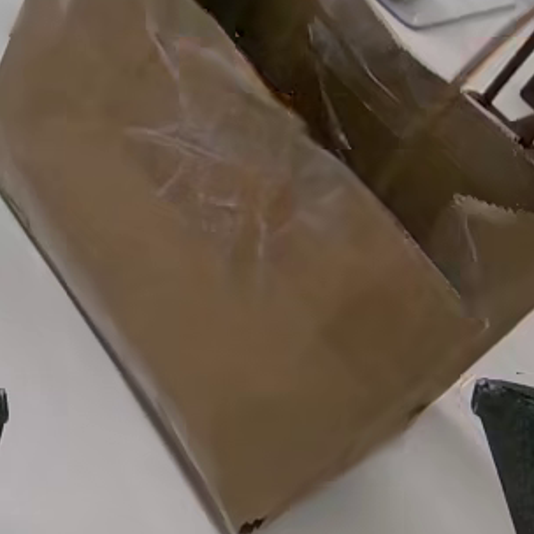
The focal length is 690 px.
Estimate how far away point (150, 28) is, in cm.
20.8
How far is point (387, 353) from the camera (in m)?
0.18
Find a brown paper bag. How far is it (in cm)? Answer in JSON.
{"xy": [287, 315], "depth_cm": 19.6}
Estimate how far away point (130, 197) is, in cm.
22.8
